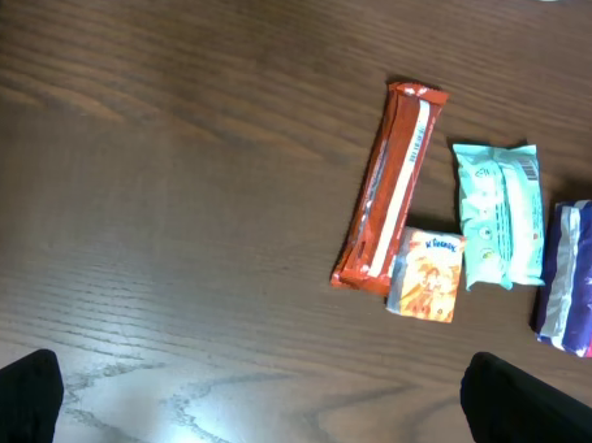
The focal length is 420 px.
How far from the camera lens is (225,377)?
342 mm

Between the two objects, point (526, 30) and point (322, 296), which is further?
point (526, 30)

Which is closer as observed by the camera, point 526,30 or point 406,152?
point 406,152

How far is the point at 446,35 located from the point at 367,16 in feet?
0.25

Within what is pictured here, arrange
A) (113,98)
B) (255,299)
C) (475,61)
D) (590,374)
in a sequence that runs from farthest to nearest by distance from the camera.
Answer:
(590,374) > (475,61) > (255,299) > (113,98)

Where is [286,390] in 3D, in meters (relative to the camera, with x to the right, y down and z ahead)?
(-0.008, 0.144, 0.357)

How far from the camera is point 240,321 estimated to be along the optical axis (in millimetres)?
343

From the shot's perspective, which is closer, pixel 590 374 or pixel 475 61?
pixel 475 61

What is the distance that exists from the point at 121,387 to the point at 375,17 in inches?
14.50

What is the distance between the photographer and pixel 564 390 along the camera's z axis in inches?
17.15

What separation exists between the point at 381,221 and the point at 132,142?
20.8cm

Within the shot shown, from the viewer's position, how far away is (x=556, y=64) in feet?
1.37

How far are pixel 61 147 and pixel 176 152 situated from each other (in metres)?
0.08

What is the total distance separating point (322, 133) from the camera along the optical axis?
1.167 feet

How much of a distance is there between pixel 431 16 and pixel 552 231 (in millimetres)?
222

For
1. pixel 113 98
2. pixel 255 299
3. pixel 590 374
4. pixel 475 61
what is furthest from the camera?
pixel 590 374

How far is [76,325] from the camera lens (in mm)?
307

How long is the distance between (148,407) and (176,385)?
0.03 m

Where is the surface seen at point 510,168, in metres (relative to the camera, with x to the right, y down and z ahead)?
(0.172, -0.043, 0.357)

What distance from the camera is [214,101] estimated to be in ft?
1.08

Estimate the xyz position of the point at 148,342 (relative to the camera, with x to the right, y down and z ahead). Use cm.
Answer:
(-11.6, 9.6, 32.3)

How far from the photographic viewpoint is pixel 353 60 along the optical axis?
36.1 cm

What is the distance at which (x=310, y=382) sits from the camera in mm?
362
